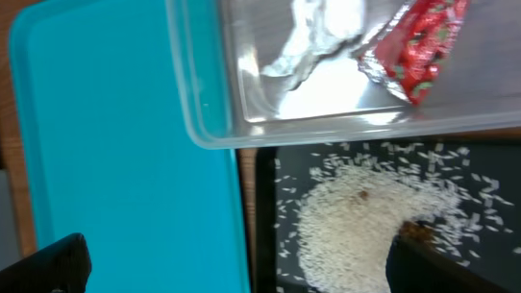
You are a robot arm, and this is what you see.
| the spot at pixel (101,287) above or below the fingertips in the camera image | below |
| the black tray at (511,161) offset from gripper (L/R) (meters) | right by 0.216 |
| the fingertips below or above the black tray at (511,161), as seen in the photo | below |
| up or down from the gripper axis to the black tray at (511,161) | down |
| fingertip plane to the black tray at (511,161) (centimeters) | 14.3 |
